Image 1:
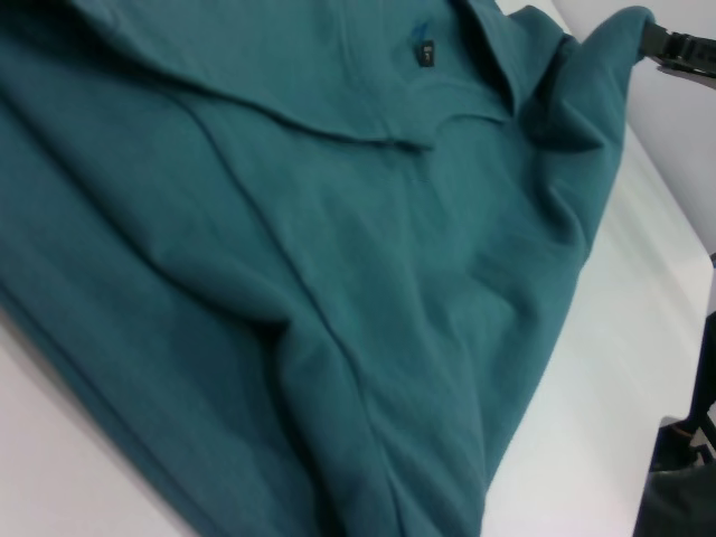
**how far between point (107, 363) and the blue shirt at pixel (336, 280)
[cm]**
About 8.8 centimetres.

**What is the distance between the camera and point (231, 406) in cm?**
About 19.1 centimetres.

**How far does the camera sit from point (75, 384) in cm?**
About 16.7 centimetres.

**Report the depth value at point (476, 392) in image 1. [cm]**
About 27.3 centimetres.

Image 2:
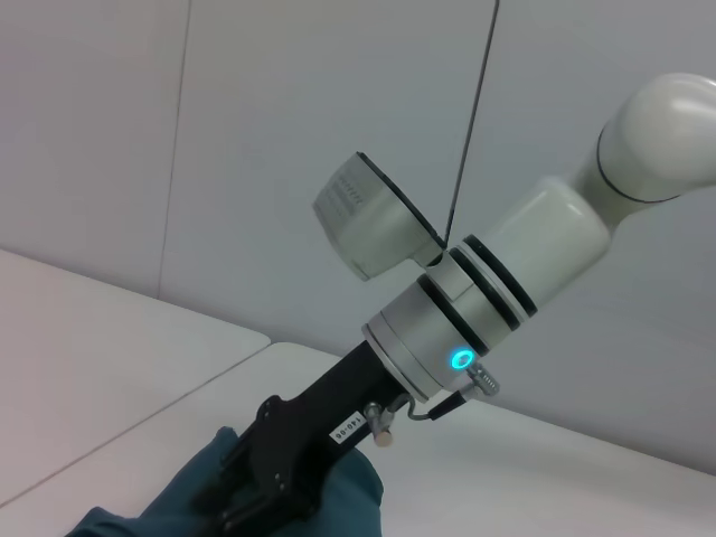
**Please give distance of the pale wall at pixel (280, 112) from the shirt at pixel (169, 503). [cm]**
About 53.0 centimetres.

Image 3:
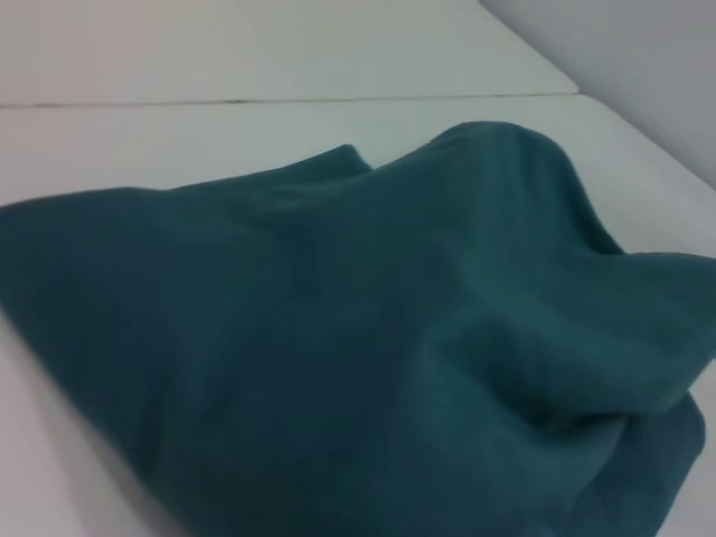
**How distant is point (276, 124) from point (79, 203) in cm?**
About 15.7 centimetres.

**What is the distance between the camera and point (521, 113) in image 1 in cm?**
About 47.9 centimetres.

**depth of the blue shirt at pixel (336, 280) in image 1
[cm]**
About 23.6 centimetres.

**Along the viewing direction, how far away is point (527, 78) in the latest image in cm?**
About 68.7 centimetres.

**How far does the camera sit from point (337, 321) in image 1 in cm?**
About 22.4 centimetres.

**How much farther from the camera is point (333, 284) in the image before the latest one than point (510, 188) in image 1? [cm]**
48.5 centimetres.

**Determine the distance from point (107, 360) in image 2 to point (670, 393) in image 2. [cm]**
About 62.7 centimetres.

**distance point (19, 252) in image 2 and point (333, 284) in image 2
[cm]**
About 50.1 centimetres.

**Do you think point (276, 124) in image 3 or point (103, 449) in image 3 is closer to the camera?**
Point (103, 449) in image 3.

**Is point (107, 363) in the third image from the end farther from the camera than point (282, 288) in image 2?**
No.

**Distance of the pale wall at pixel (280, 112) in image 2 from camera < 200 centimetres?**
Yes.

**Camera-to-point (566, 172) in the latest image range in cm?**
About 36.9 centimetres.

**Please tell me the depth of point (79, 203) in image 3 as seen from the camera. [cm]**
About 28.6 centimetres.

